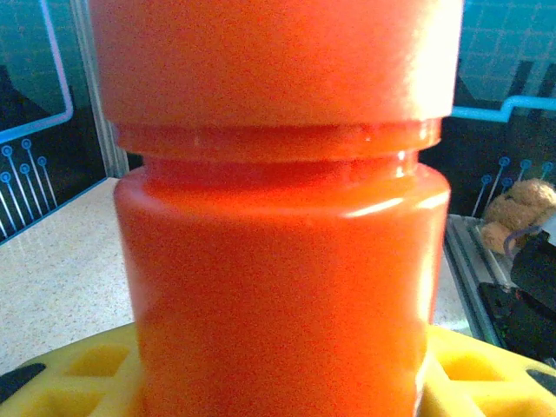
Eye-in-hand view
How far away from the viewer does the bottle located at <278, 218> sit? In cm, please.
4.3 centimeters
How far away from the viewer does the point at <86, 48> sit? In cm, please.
65.6 centimeters
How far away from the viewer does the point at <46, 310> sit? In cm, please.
42.4 centimeters
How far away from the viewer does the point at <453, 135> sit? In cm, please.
61.2 centimeters
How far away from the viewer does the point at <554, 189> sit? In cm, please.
60.3 centimeters
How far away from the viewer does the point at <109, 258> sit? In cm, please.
51.9 centimeters
